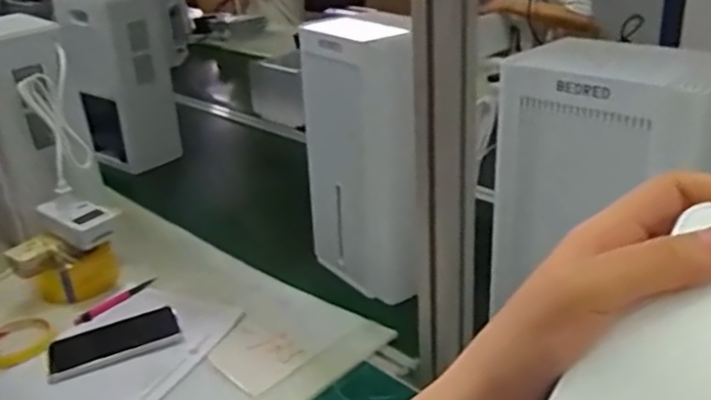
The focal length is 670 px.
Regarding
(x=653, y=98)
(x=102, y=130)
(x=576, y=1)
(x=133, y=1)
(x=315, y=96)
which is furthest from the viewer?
(x=576, y=1)

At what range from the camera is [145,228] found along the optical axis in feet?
3.542

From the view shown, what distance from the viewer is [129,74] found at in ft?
4.596

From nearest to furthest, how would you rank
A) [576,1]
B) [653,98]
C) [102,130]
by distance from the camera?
[653,98]
[102,130]
[576,1]

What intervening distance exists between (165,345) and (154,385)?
0.069 meters

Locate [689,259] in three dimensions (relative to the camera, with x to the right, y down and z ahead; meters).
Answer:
(0.111, 0.020, 0.227)

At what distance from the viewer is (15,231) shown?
1188 mm

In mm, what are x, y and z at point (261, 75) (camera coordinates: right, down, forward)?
(-229, -304, 1623)

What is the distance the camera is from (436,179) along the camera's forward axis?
61.9cm

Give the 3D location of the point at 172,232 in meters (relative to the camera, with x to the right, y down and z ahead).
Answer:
(-0.303, 0.054, 1.098)

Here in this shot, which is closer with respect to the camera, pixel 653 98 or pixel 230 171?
pixel 653 98

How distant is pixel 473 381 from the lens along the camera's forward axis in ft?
0.811

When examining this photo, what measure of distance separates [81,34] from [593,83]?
1134mm

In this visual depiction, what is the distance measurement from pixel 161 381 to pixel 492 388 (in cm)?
61.3

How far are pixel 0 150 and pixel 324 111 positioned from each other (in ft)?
1.908

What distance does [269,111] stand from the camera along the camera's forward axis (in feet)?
5.474

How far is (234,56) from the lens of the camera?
8.661 feet

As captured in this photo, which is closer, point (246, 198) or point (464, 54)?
point (464, 54)

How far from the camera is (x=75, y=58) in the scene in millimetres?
1407

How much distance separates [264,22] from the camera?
2.590 m

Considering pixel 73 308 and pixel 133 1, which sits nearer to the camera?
pixel 73 308

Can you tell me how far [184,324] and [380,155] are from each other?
1.108ft

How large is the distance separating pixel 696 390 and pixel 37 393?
746 millimetres
